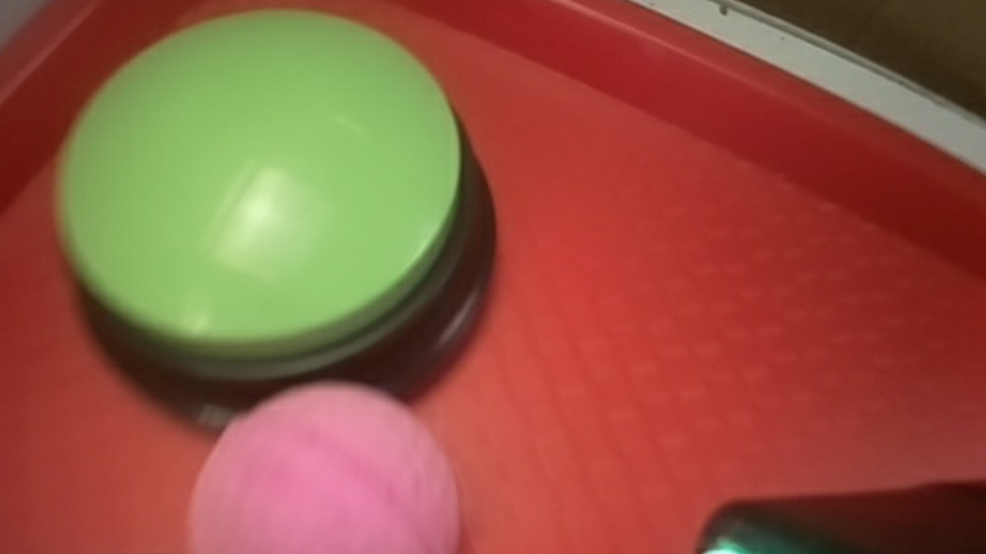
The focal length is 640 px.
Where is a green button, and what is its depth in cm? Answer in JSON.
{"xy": [258, 176], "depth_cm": 10.8}
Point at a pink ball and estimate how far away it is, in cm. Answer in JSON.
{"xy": [327, 526], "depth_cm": 9.4}
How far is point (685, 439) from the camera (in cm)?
13.7
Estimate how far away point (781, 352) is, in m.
0.14
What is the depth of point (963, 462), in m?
0.14
